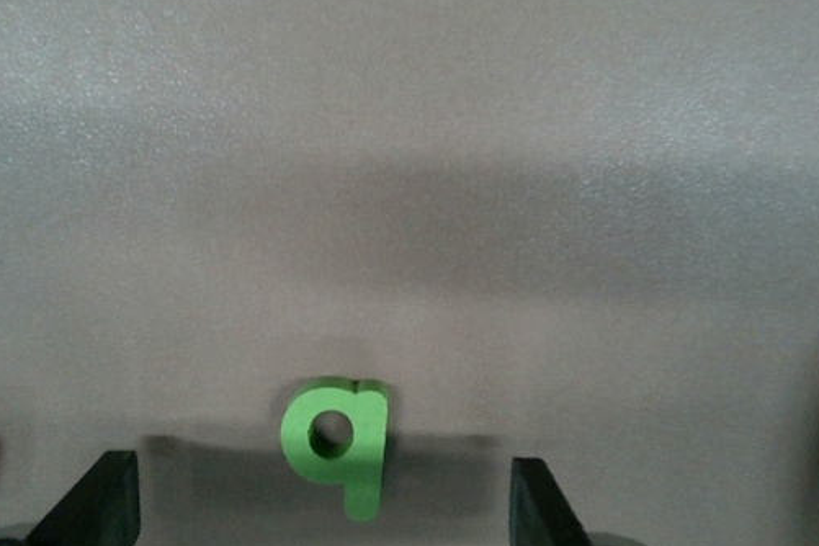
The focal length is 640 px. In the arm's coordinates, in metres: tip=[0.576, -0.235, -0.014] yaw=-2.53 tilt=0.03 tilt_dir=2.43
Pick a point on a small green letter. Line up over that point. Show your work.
Small green letter: at (353, 461)
Where the gripper would land: (325, 486)
Error right in the image ≈ 0.008 m
Error up in the image ≈ 0.014 m
Image right, in the arm's axes = (cos(yaw), sin(yaw)) = (cos(-2.53), sin(-2.53)) = (-0.819, -0.574)
Image up, in the arm's axes = (-sin(yaw), cos(yaw)) = (0.574, -0.819)
Move = error right × image right + error up × image up = 0.008 × (-0.819, -0.574) + 0.014 × (0.574, -0.819) = (0.001, -0.016) m
New position = tip + move = (0.576, -0.235) + (0.001, -0.016) = (0.577, -0.251) m
Distance to move = √(0.001² + (-0.016)²) = 0.016 m
Lined up before the move (within 0.02 m)? 0.016 < 0.02, so yes
